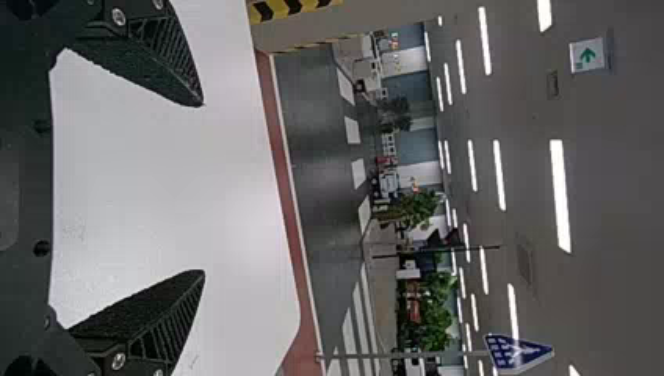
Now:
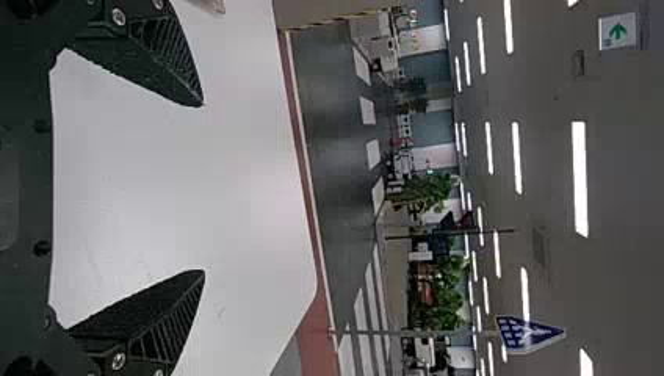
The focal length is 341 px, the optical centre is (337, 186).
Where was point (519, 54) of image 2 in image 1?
[497, 75]
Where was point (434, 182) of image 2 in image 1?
[419, 199]
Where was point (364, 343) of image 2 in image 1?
[353, 368]
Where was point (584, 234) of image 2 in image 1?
[567, 249]
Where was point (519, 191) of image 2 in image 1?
[502, 208]
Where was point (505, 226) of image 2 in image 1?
[490, 242]
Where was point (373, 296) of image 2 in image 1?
[361, 317]
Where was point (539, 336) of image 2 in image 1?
[529, 355]
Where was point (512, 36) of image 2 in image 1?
[490, 58]
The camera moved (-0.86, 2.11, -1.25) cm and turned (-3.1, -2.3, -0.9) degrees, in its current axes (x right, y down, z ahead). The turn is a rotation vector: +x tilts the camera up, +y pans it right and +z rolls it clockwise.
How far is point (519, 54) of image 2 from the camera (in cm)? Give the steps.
Match in image 1: (497, 75)
Lens distortion: small
Without the rotation = (497, 75) rotated by (3.1, 2.3, 0.9) degrees = (519, 54)
Parallax in x = 519 - 519 = 0 px, too small to triangulate
Depth by eye ≈ 542.1 cm
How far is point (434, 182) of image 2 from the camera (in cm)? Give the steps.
Match in image 1: (419, 199)
Lens distortion: small
Without the rotation = (419, 199) rotated by (3.1, 2.3, 0.9) degrees = (433, 182)
Parallax in x = 433 - 434 = -1 px, too small to triangulate
Depth by eye ≈ 950.8 cm
